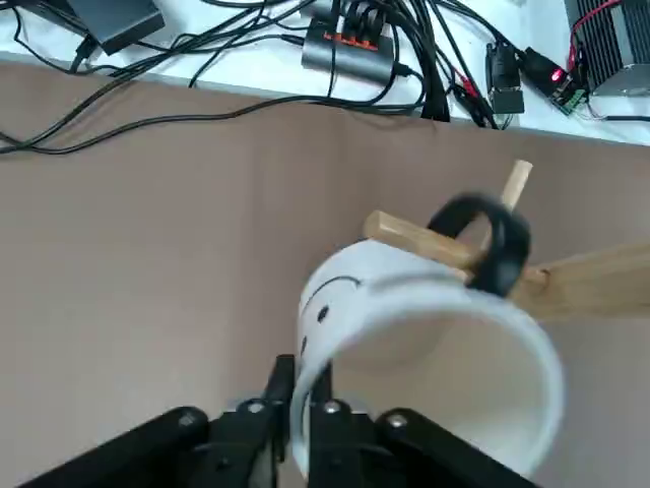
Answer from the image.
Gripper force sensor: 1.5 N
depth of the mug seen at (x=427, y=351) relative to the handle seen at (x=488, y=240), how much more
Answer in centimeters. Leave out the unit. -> 7.9
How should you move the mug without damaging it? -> Grip gently and ease it off the peg.
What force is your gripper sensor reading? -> My gripper force sensor reads 1.5 N.
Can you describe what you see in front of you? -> My black gripper is at the rim of a white mug with a black handle, which is by a wooden peg rack, with a tangle of black cables and electronics on a white surface behind.
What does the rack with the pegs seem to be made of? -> Light-coloured wood.
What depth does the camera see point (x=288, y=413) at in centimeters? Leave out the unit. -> 12.9
